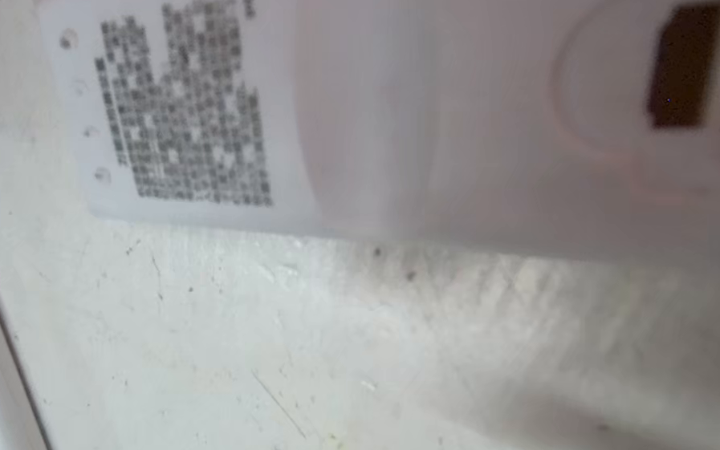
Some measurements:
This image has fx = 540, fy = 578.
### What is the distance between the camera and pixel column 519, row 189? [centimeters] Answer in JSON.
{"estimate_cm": 8.0}

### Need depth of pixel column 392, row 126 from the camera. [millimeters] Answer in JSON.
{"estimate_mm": 84}

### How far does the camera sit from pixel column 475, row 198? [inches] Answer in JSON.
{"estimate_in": 3.3}

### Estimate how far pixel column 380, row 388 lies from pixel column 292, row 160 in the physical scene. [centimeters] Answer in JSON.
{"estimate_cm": 5.8}

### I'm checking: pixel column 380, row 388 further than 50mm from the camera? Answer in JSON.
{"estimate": true}

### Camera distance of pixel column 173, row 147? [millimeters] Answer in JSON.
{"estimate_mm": 101}

